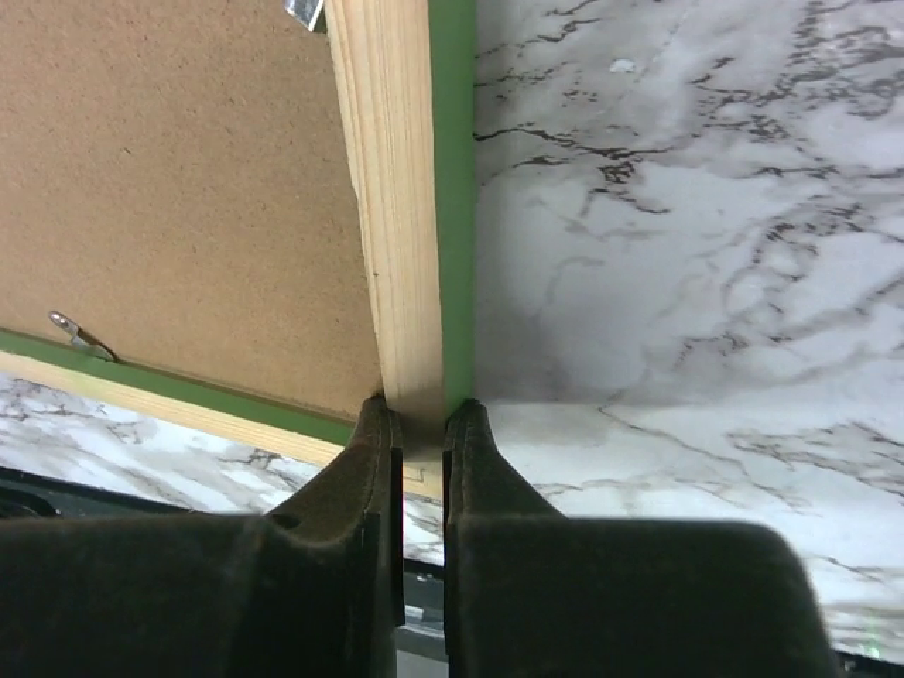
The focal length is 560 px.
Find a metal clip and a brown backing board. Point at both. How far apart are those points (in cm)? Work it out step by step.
Metal clip: at (82, 339), depth: about 17.7 cm
Brown backing board: at (177, 198), depth: about 12.5 cm
Gap in the image plane: about 6.5 cm
Depth gap = 17.7 - 12.5 = 5.2 cm
Distance = sqrt(gap in the image plane^2 + depth gap^2) = sqrt(6.5^2 + 5.2^2) = 8.3 cm
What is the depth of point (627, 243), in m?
0.108
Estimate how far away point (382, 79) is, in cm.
8.4
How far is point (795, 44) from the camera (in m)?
0.077
